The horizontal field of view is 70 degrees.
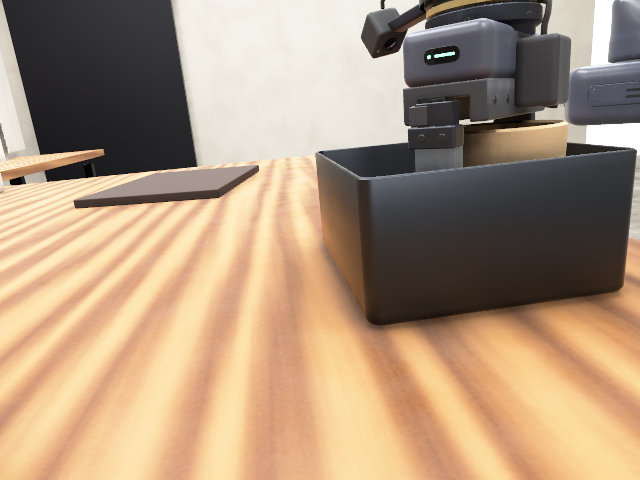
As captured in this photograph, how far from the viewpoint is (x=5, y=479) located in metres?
0.160

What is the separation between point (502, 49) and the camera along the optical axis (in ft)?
0.754

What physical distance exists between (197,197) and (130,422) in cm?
53.6

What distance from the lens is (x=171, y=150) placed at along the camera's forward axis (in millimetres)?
4444

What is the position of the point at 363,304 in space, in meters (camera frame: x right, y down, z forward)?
(0.024, 0.035, 0.249)

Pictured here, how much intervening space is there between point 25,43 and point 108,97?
0.786m

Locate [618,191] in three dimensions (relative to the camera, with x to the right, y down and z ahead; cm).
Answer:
(15.6, -2.5, 24.1)

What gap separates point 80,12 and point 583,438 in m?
4.919

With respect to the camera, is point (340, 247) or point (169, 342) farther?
point (340, 247)

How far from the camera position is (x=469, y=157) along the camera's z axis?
254 millimetres

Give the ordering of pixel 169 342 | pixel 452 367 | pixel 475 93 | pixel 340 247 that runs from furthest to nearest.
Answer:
1. pixel 340 247
2. pixel 169 342
3. pixel 475 93
4. pixel 452 367

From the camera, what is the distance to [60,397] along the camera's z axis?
0.679 ft

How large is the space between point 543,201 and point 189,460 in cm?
20.2

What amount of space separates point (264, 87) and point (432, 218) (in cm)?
456.1

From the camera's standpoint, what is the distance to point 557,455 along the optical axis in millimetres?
149

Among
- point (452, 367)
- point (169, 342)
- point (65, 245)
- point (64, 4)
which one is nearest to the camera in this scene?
point (452, 367)

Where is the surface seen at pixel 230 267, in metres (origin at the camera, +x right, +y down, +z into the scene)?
(-0.071, 0.022, 0.365)

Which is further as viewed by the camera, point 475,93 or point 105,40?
point 105,40

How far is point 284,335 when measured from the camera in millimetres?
246

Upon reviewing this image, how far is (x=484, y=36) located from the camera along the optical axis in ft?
0.713

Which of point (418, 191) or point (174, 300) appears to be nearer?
point (418, 191)

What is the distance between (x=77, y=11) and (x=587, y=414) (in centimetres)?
492.1

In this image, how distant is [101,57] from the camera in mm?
4158
